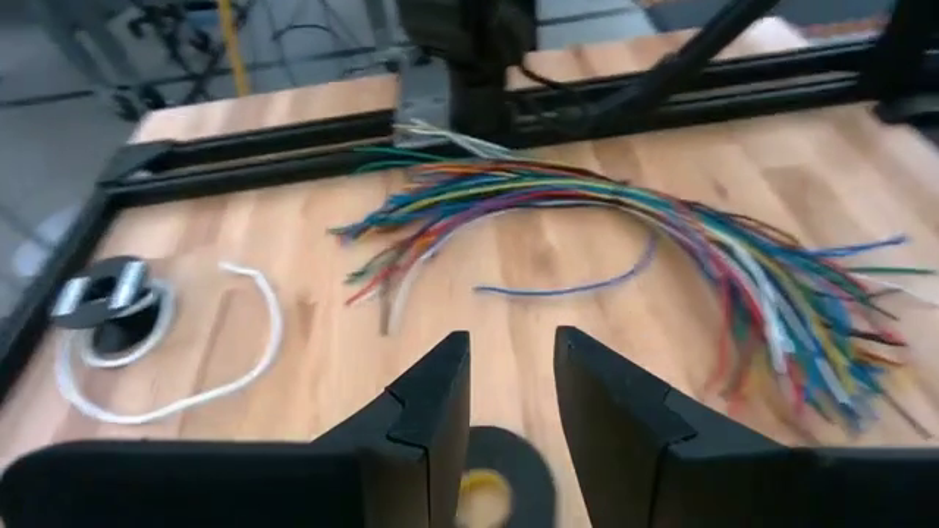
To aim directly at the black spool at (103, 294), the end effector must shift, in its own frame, down.
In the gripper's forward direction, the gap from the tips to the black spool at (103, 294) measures 0.222 m.
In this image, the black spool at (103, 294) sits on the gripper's left.
